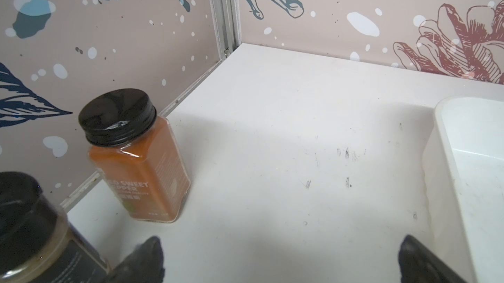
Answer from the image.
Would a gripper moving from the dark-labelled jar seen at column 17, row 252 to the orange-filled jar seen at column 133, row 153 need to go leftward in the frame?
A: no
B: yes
A

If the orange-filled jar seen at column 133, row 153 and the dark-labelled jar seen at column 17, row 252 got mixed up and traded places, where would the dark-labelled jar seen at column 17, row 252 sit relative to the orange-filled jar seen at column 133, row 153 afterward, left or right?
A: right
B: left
A

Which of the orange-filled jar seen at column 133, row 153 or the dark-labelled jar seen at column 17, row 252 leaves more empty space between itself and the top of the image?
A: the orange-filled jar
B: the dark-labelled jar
B

